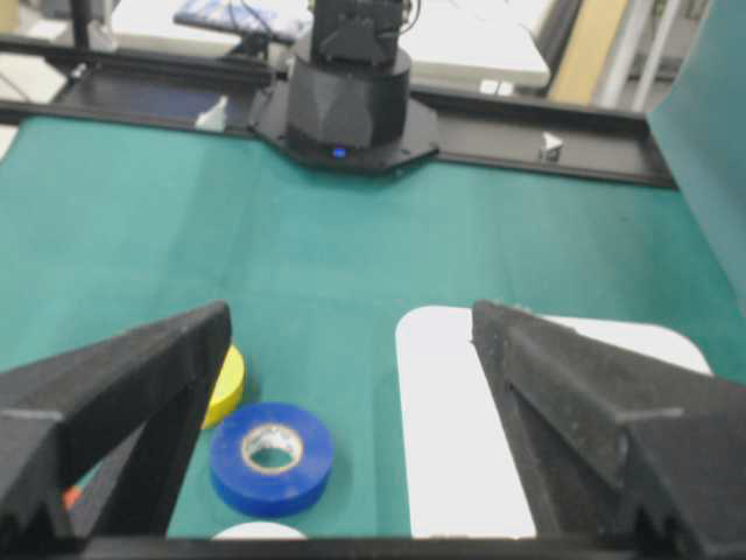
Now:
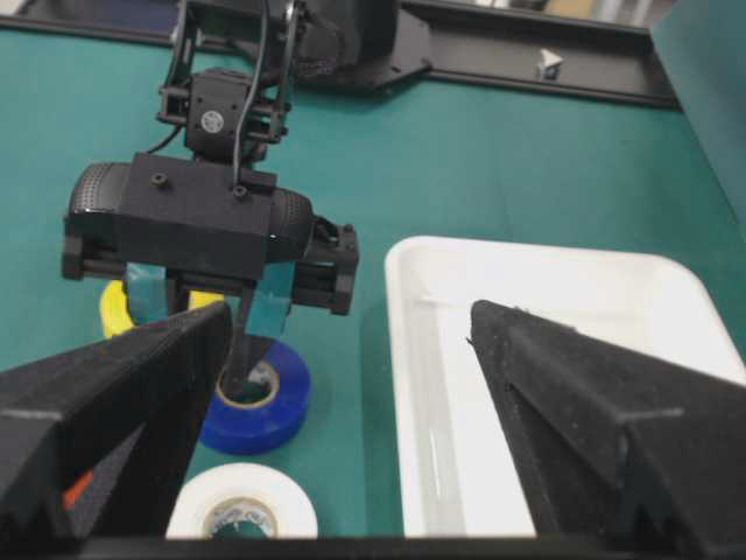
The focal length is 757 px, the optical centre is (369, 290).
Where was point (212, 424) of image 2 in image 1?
[232, 484]
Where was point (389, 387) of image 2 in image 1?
[401, 452]
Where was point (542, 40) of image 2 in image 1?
[544, 125]
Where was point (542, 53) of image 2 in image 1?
[544, 136]
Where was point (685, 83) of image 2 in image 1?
[681, 164]
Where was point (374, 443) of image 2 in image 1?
[387, 505]
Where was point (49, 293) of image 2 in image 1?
hidden
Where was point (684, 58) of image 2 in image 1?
[679, 141]
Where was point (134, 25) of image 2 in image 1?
[161, 112]
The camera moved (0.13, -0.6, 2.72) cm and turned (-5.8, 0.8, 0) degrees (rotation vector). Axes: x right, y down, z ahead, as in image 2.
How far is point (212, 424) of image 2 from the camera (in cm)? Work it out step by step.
Match in image 1: (232, 484)
Lens distortion: small
Without the rotation = (232, 484) rotated by (5.8, -0.8, 0) degrees = (224, 405)
Parallax in y = 405 - 424 = -19 px
Pixels from centre = 405 - 290 = 115 px
Depth = (focal length · move down - pixels from centre · move ahead) / parallax = (757 · (-0.6) - 115 · 2.72) / (-19) = (-454.2 - 312.8) / (-19) = -767 / (-19) = 40.4 cm
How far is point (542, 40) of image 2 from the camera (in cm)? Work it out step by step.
Match in image 1: (544, 125)
Lens distortion: small
Without the rotation = (544, 125) rotated by (5.8, -0.8, 0) degrees = (538, 43)
Parallax in x = 538 - 542 = -4 px, too small to triangulate
Depth by eye ≈ 82.6 cm
